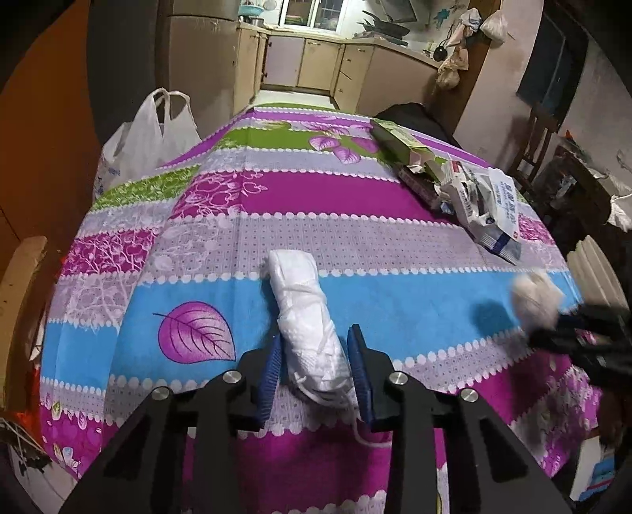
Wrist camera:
### hey which is further back, the spot at <478, 121> or the striped tablecloth at <356, 301>
the spot at <478, 121>

### hey which is further back, the white plastic bag at <146, 138> or the rolled white face mask at <308, 316>
the white plastic bag

### hey which is further back, the spot at <400, 296> or the green carton at <399, 142>
the green carton at <399, 142>

### hey which is further back, the spot at <173, 222> or the spot at <456, 230>
the spot at <456, 230>

### hey which is further back, the spot at <279, 360> or the spot at <247, 248>
the spot at <247, 248>

